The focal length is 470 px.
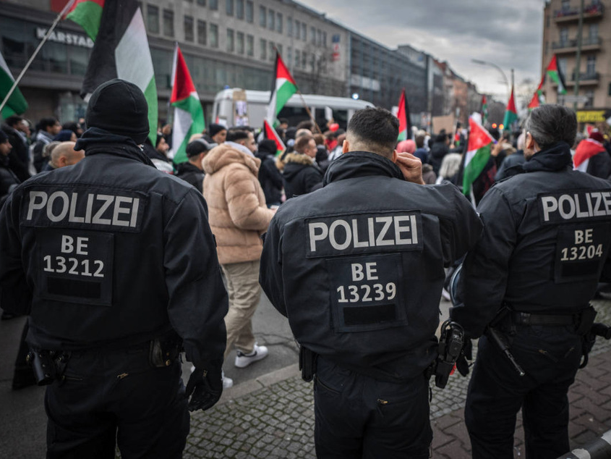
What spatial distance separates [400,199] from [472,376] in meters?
1.34

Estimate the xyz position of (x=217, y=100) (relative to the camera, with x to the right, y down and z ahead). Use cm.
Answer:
(-376, -550, 2003)

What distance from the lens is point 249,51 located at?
45.9m

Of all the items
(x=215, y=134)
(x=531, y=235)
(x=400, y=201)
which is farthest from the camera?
(x=215, y=134)

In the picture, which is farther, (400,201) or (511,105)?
(511,105)

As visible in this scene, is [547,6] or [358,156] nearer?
[358,156]

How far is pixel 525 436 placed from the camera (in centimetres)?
274

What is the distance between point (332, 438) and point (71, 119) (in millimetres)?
33501

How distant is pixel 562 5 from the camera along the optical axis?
50.2 metres

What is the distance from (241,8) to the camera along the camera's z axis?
45030mm

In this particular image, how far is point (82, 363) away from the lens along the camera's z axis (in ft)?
6.96

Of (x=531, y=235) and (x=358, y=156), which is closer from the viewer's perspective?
(x=358, y=156)

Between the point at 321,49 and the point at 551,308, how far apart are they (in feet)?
178

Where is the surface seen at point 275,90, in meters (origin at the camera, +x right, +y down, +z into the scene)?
(-0.54, -2.47, 8.35)

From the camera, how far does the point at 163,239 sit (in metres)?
2.13

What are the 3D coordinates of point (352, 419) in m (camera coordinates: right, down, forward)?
(0.20, 0.80, 1.98)

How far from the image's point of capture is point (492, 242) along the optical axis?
94.3 inches

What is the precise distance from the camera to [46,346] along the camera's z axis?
7.09 ft

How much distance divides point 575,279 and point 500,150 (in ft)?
18.8

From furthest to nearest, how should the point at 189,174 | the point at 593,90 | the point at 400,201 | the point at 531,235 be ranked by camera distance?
the point at 593,90
the point at 189,174
the point at 531,235
the point at 400,201

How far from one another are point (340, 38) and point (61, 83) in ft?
131

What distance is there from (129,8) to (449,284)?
3073mm

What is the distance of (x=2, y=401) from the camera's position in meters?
3.77
